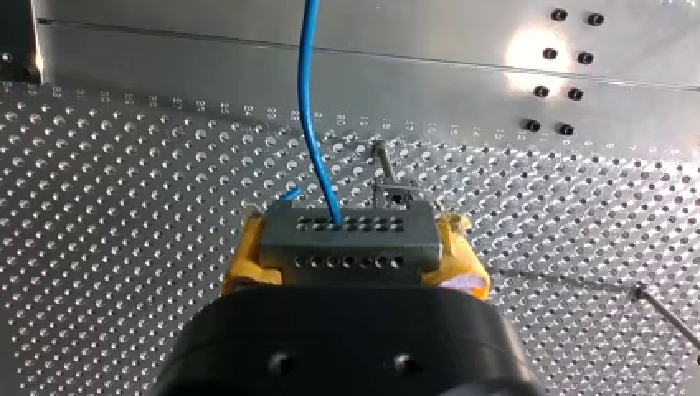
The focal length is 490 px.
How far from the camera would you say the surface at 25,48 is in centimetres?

39.9

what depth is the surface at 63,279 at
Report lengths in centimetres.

48.4

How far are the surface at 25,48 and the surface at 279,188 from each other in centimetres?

23.3

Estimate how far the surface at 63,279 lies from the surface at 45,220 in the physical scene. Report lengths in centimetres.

6.3

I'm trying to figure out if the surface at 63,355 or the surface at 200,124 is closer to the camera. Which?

surface at 200,124

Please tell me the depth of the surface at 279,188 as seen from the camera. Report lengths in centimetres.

45.3

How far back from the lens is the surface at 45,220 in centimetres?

46.0

